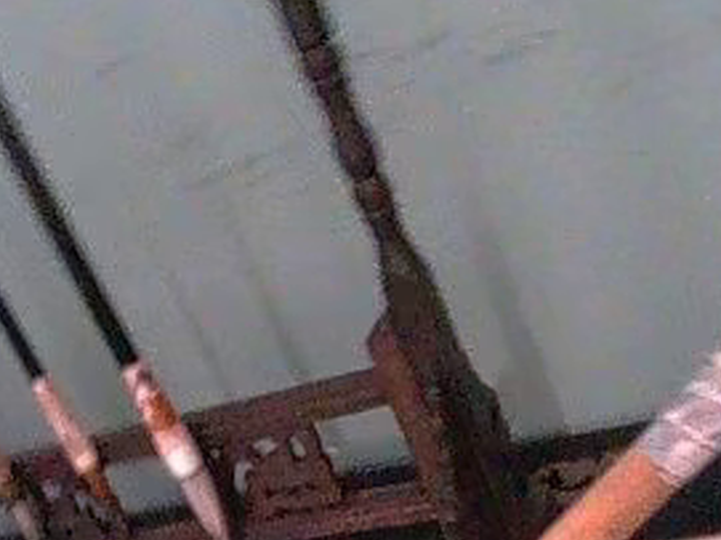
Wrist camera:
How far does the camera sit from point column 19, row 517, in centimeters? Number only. 39.7
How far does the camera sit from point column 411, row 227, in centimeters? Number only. 45.8
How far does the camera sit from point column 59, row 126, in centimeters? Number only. 48.4
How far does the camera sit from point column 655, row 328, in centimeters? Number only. 44.8
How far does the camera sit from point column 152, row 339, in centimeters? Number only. 52.4
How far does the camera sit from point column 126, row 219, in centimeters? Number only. 49.7
